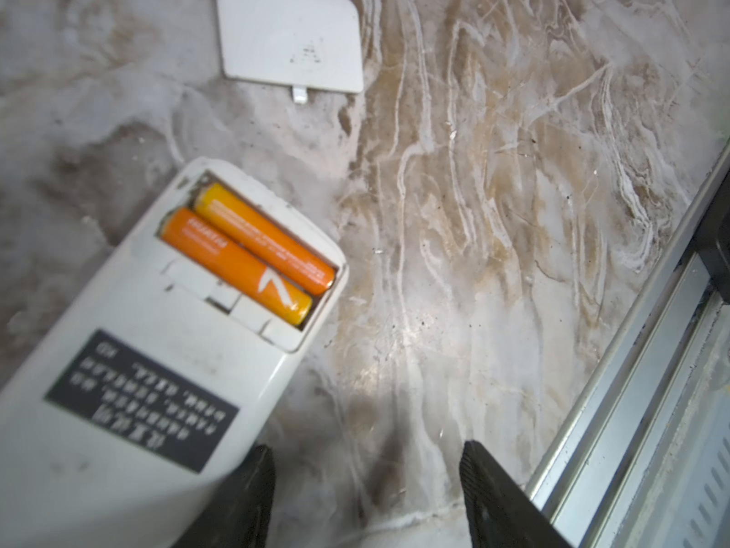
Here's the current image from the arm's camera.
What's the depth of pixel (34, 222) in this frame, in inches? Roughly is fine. 3
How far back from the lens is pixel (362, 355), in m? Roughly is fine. 0.11
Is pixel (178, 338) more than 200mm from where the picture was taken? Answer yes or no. No
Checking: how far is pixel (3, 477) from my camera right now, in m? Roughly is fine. 0.06
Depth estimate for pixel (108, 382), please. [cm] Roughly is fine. 7
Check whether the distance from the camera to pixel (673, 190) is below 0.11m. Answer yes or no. No
